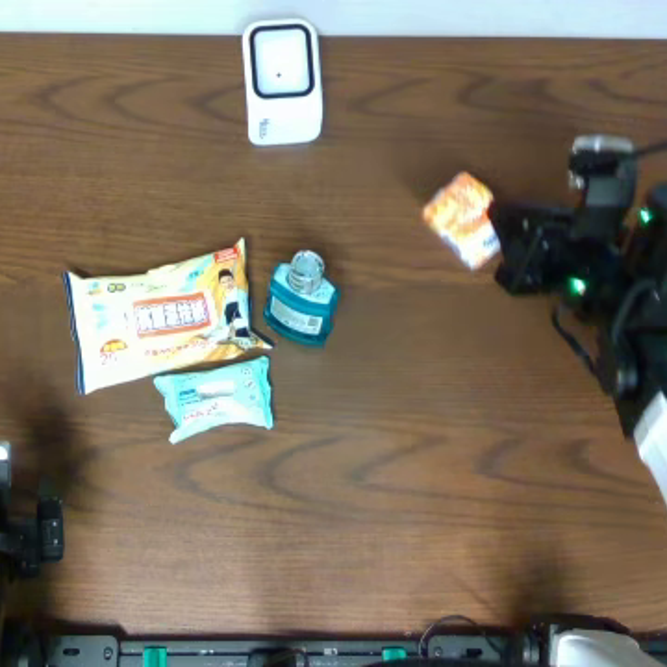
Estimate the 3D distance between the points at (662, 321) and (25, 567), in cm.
54.3
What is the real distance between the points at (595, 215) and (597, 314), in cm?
10.4
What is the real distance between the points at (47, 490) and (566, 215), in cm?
50.1
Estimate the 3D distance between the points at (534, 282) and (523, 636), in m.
0.298
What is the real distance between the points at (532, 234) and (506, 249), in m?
0.075
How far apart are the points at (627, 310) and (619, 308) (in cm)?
0.6
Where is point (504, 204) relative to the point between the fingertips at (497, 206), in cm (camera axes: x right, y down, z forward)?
0.1, 0.1, -1.7
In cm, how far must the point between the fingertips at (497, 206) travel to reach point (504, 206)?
1.7
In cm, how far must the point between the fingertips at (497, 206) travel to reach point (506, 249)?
5.0
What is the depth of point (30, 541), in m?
0.718
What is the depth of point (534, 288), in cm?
69.6
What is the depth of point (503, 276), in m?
0.697
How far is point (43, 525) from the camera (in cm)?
73.7
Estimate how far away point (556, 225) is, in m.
0.662
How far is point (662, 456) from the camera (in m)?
0.533
